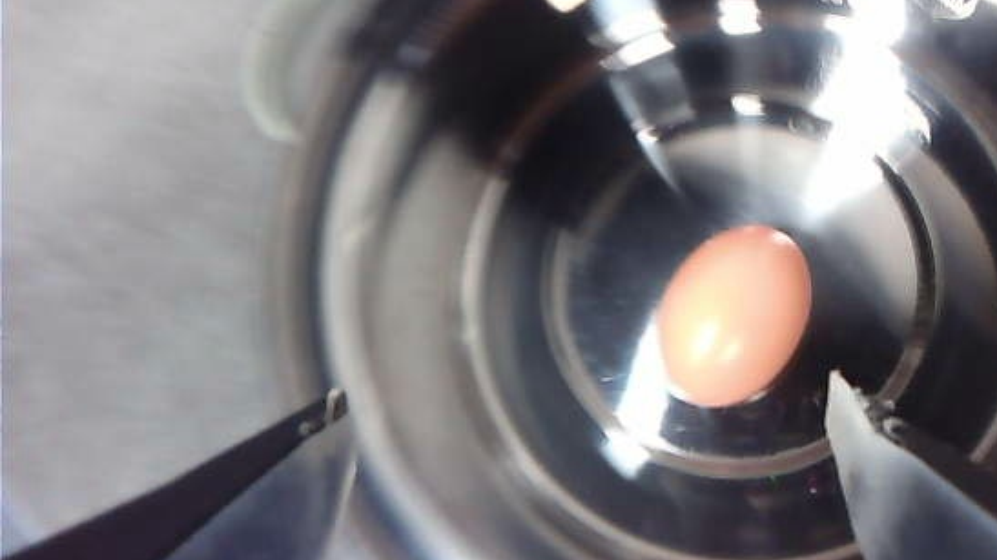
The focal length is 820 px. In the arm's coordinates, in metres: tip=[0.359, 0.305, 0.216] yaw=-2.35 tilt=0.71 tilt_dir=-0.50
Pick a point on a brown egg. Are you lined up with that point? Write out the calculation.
Brown egg: pixel (735, 307)
Spot straight below the gripper: (692, 465)
Offset right in the picture ≈ 0.018 m
Offset up in the picture ≈ 0.042 m
Picture right, in the arm's axes = (cos(yaw), sin(yaw)) = (cos(-2.35), sin(-2.35)) = (-0.703, -0.711)
Picture up, in the arm's axes = (-sin(yaw), cos(yaw)) = (0.711, -0.703)
Move = offset right * picture right + offset up * picture up = 0.018 * (-0.703, -0.711) + 0.042 * (0.711, -0.703) = (0.017, -0.042) m
Goal = tip + move = (0.359, 0.305) + (0.017, -0.042) = (0.376, 0.263) m
Distance to move = sqrt(0.017^2 + (-0.042)^2) = 0.045 m
Lined up (within 0.02 m)? 0.045 >= 0.02, so no
